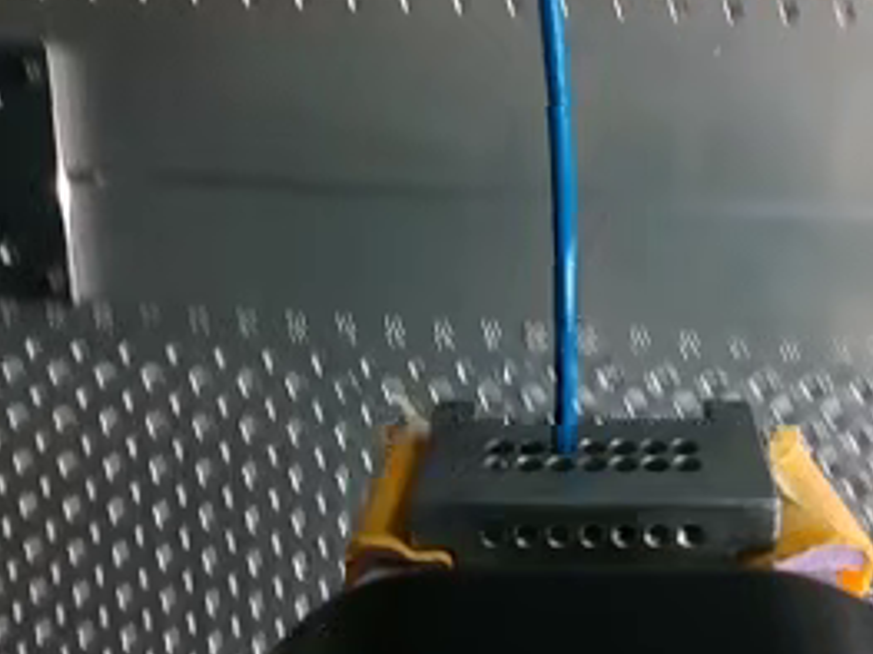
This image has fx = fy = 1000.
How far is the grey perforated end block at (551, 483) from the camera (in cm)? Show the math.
Real span ≈ 3.9 cm
Edges: (416, 483), (771, 483)
Apparent span = 771 - 416 = 355 px
Depth = focal length · real span / apparent span = 1000 · 3.9 / 355 = 11.0 cm
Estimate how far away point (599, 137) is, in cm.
38.1
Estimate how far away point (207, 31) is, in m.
0.380
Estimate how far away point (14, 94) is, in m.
0.386
